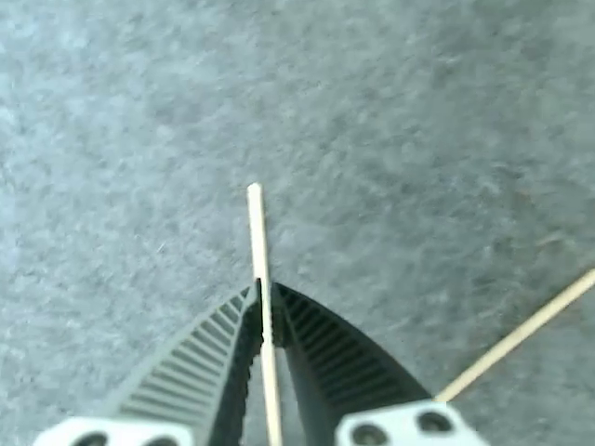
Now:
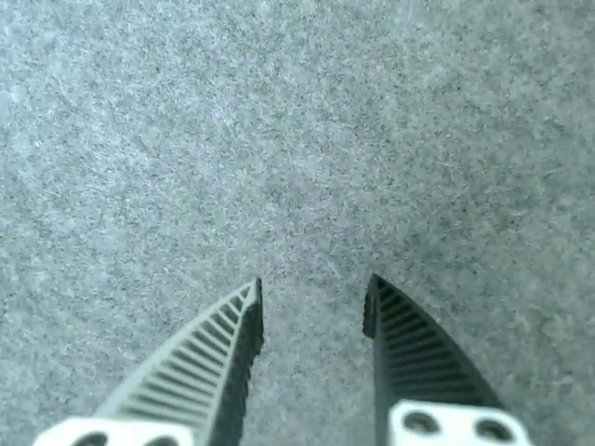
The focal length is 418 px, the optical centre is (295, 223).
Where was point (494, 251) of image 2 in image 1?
[438, 112]
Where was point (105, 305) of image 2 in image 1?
[28, 280]
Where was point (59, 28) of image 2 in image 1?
out of view
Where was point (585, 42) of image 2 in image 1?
out of view
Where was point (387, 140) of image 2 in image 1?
[276, 10]
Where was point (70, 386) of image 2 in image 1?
[27, 366]
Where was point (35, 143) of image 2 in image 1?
out of view
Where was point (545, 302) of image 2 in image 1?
[512, 156]
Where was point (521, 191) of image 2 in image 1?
[456, 29]
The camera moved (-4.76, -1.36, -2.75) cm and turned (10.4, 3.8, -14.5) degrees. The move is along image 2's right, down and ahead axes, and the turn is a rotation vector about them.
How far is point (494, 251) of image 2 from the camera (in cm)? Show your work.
In image 1: (438, 112)
Lens distortion: small
With the camera's turn undone = (438, 112) rotated by (-10.4, -3.8, 14.5) degrees = (418, 225)
Disparity in x = 418 − 494 = -76 px
Pixels from centre = 418 − 295 = 123 px
Depth = (focal length × move right − pixels from centre × move ahead) ÷ disparity = (418 × (-4.76) − 123 × (-2.75)) ÷ (-76) = (-1989.68 − (-338.25)) ÷ (-76) = -1651.43 ÷ (-76) = 21.7 cm
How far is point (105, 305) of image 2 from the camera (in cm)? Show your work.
In image 1: (28, 280)
Lens distortion: small
With the camera's turn undone = (28, 280) rotated by (-10.4, -3.8, 14.5) degrees = (-37, 285)
Disparity in x = -37 − 105 = -142 px
Pixels from centre = -37 − 295 = -332 px
Depth = (focal length × move right − pixels from centre × move ahead) ÷ disparity = (418 × (-4.76) − (-332) × (-2.75)) ÷ (-142) = (-1989.68 − 913) ÷ (-142) = -2902.68 ÷ (-142) = 20.4 cm
